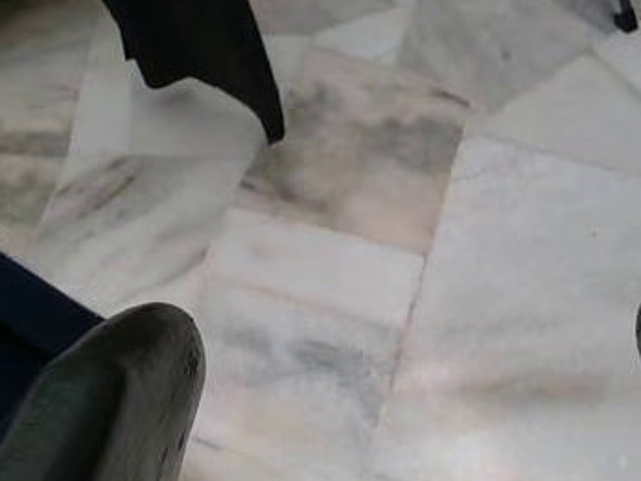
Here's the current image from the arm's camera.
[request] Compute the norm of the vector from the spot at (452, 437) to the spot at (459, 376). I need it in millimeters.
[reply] 74
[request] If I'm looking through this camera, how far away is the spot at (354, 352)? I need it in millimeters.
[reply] 889
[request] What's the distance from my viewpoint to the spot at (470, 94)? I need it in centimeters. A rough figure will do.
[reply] 112
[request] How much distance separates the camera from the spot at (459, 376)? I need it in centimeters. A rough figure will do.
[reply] 84
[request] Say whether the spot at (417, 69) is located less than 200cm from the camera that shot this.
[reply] yes
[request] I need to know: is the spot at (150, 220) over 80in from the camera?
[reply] no
